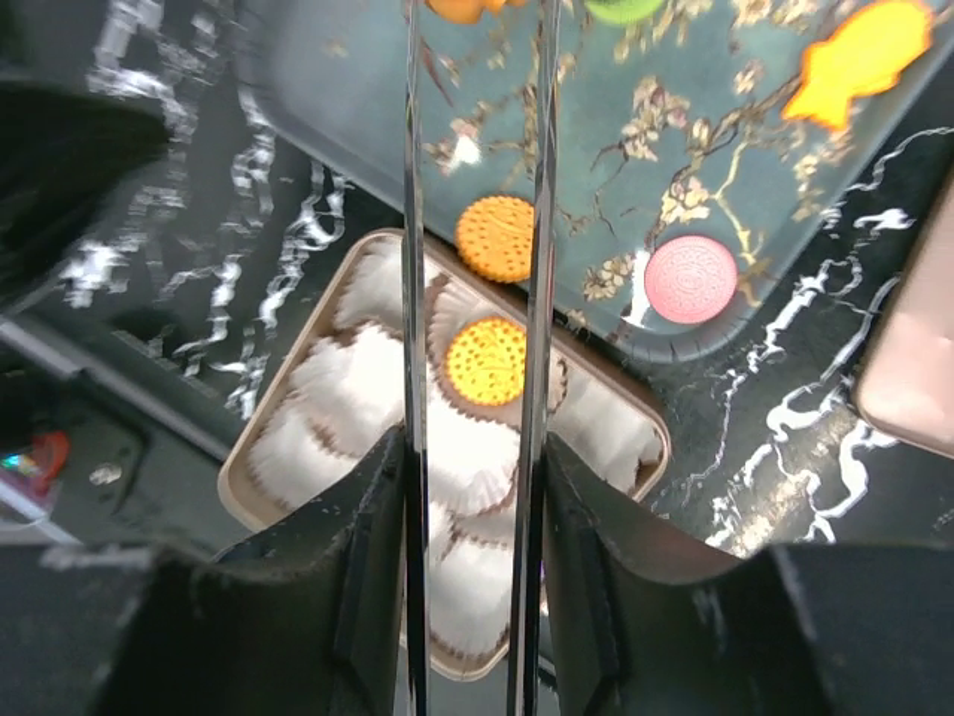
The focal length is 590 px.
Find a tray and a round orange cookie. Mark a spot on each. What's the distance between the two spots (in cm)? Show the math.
Tray: at (674, 134), depth ~ 28.9 cm
Round orange cookie: at (495, 227), depth ~ 29.6 cm
Difference across the image ~ 10.0 cm
Depth difference = 29.6 - 28.9 = 0.7 cm
Total distance = sqrt(difference across the image**2 + depth difference**2) = sqrt(10.0**2 + 0.7**2) = 10.0 cm
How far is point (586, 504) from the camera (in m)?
0.095
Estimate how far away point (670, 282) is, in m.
0.298
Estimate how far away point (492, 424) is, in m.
0.318
